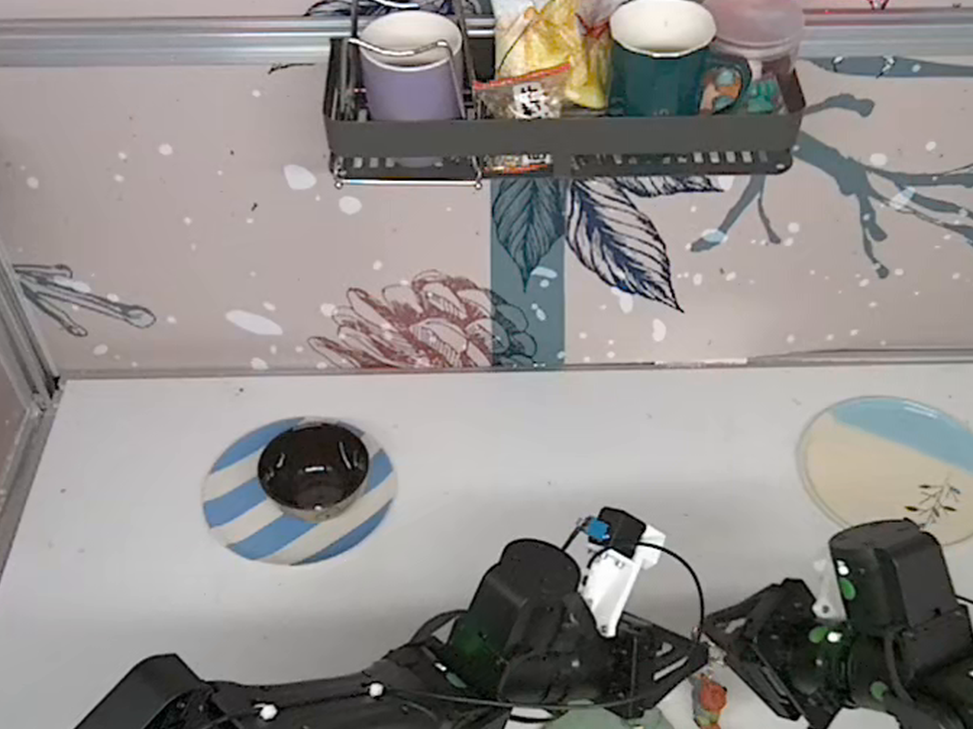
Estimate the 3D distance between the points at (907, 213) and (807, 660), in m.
0.643
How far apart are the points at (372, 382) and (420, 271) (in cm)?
14.4
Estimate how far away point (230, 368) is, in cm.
126.1
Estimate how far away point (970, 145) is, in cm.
109.8
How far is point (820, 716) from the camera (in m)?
0.770
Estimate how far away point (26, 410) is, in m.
1.271
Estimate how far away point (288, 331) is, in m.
1.244
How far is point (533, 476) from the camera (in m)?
1.127
